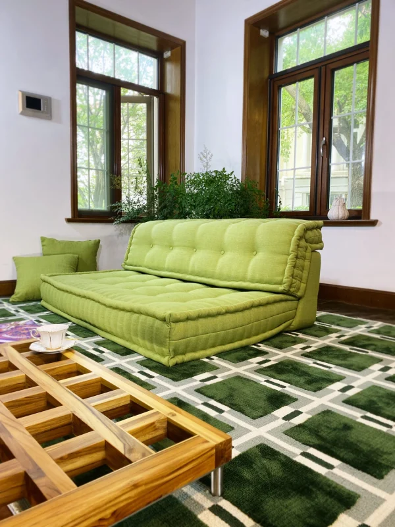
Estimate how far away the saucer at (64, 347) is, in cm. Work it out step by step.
Endpoints: (29, 348), (74, 345)
Real size ≈ 17.5 cm
Size in pixels = √((74 − 29)² + (348 − 345)²) = 45 px
Focal length ≈ 400 px
Depth = focal length × real size / size in pixels = 400 × 17.5 / 45 = 155.6 cm
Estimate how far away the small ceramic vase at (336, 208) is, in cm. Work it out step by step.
Endpoints: (338, 196), (338, 221)
Real size ≈ 23.4 cm
Size in pixels = 221 − 196 = 25 px
Depth = focal length × real size / size in pixels = 400 × 23.4 / 25 = 374.4 cm
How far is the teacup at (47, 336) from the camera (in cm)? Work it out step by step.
Endpoints: (31, 334), (66, 334)
Real size ≈ 13.2 cm
Size in pixels = 66 − 31 = 35 px
Depth = focal length × real size / size in pixels = 400 × 13.2 / 35 = 150.9 cm
